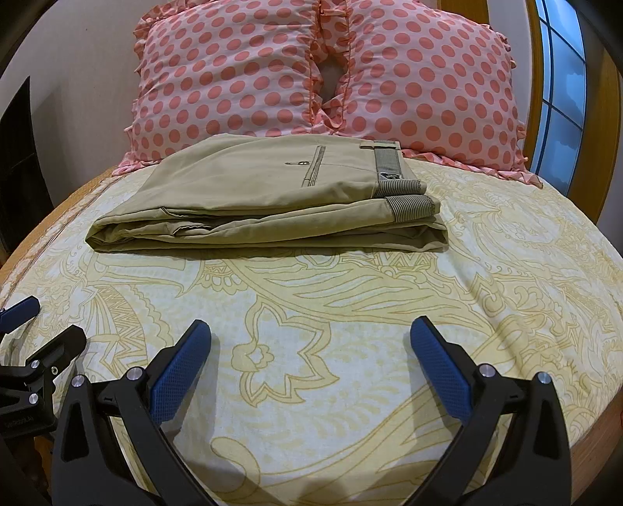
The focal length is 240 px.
depth of pixel (210, 355)
Answer in cm.

roughly 10.7 cm

How far away does pixel (233, 56) sit from the point where this was shot (cm)?

roughly 32.1 cm

i need the depth for pixel (405, 288)
Answer in cm.

roughly 14.0 cm

Tell me how far into the scene pixel (229, 441) sits, measured from the camera. Answer in cm.

roughly 7.3 cm

